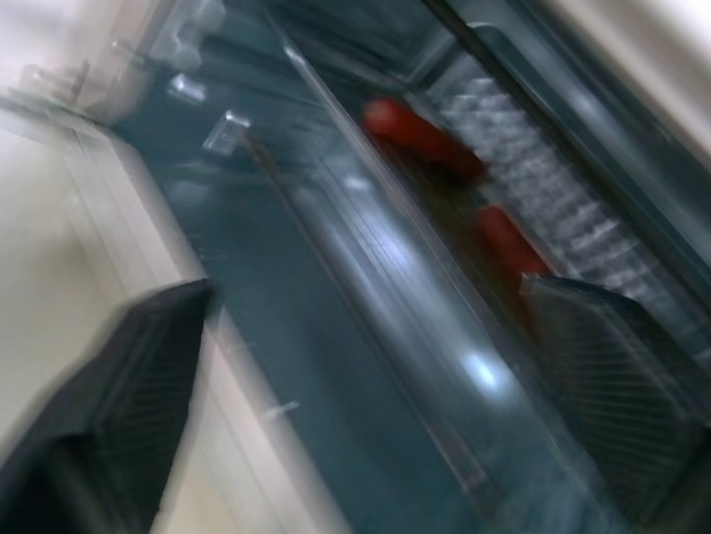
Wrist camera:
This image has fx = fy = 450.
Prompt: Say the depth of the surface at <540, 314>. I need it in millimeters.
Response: It's roughly 90 mm from the lens.

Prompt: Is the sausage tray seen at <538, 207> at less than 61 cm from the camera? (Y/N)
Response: Y

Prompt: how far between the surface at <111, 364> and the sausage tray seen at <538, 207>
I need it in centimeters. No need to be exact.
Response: Straight line: 35 cm.

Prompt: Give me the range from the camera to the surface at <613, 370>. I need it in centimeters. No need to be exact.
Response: Its depth is about 7 cm.

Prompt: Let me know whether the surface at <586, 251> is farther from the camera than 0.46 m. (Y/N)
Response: N

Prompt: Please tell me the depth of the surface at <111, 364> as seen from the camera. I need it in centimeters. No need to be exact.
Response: About 6 cm from the camera.

